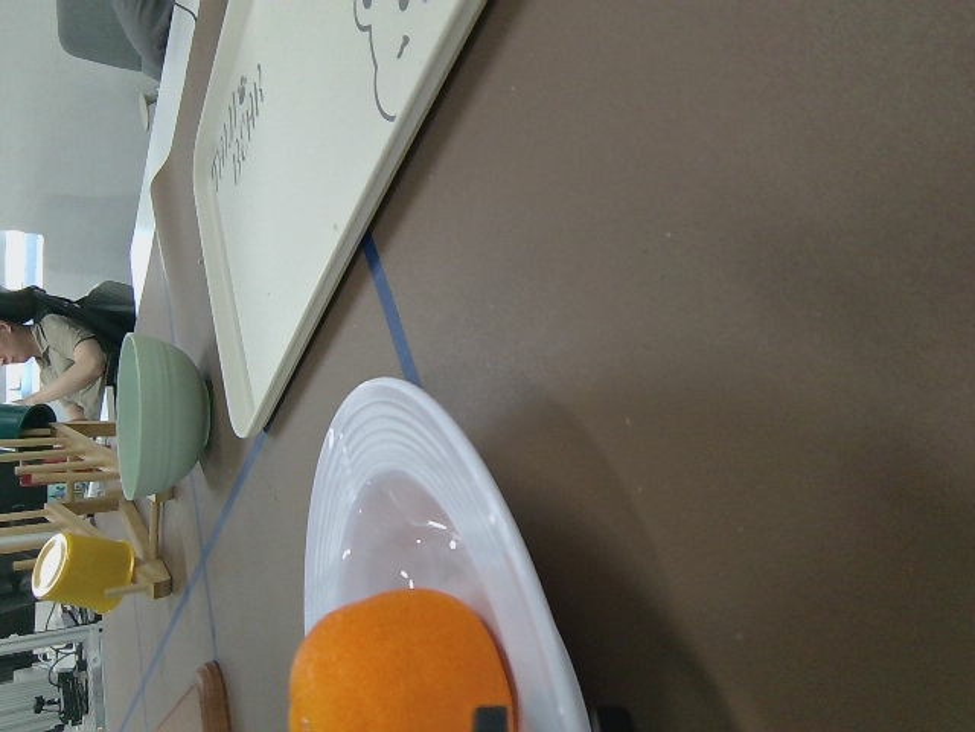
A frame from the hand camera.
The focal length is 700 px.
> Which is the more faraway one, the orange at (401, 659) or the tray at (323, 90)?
It would be the tray.
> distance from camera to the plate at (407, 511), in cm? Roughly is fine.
It's about 24 cm away.
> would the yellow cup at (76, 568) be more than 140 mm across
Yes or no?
No.
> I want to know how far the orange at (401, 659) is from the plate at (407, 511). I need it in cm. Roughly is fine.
About 6 cm, straight-line.
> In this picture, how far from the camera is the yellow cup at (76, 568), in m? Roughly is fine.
Looks like 0.68 m.
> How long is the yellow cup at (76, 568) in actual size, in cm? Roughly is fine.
It measures roughly 9 cm.
